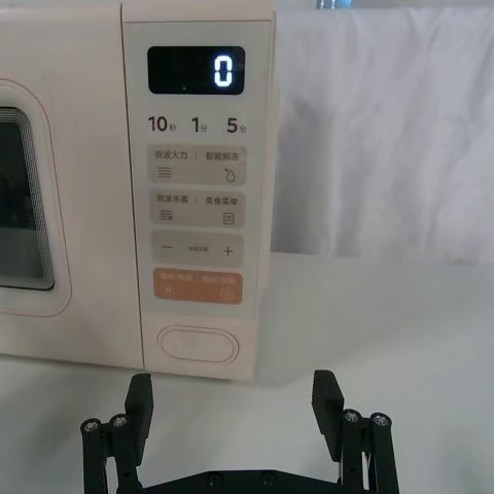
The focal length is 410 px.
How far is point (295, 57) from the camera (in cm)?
53.0
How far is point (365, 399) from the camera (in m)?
0.293
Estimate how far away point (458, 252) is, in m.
0.581
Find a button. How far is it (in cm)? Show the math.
Position in the image: (197, 344)
Endpoints: (156, 340), (238, 348)
Span in the image = sqrt((238 - 156)^2 + (348 - 340)^2) = 82 px
Real span: about 5.8 cm
Depth = focal length * real span / span in the image = 410 * 5.8 / 82 = 29.0 cm
